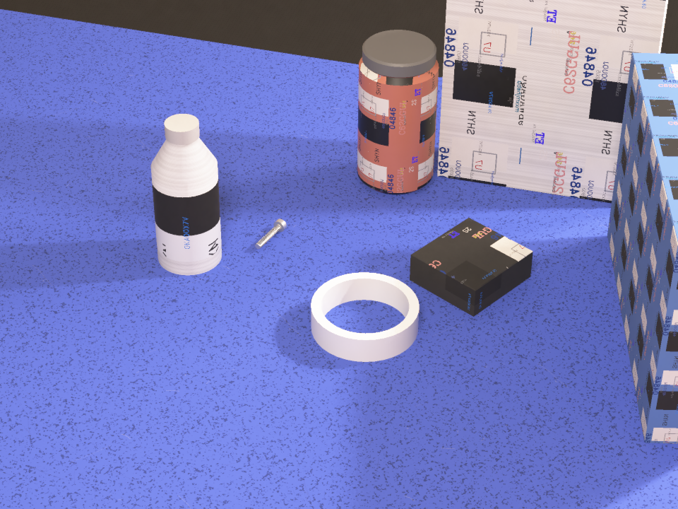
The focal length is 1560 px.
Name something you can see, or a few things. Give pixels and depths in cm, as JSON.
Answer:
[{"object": "box", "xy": [470, 266], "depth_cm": 137.5}, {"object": "jar", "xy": [397, 112], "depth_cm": 145.4}]

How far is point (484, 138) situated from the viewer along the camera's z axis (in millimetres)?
1502

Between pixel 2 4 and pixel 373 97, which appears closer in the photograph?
pixel 373 97

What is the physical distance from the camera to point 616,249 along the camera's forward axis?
1.408 metres

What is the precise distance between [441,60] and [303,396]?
2.067 meters

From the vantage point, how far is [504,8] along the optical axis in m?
1.416

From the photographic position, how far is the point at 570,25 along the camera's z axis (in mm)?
1408

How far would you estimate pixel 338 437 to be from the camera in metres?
1.243

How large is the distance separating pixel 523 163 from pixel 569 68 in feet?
0.378

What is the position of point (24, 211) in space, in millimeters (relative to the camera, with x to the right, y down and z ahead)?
(-300, -41, 1490)

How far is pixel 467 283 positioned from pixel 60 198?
0.419 meters

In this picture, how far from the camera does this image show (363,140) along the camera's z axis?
4.903 feet

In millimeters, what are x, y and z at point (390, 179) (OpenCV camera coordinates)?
(50, -72, 1499)

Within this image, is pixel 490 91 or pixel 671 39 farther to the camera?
pixel 671 39

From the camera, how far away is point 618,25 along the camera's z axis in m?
1.396

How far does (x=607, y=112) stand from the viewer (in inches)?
57.07

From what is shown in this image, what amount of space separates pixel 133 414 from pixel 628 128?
49.0cm

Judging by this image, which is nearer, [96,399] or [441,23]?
[96,399]
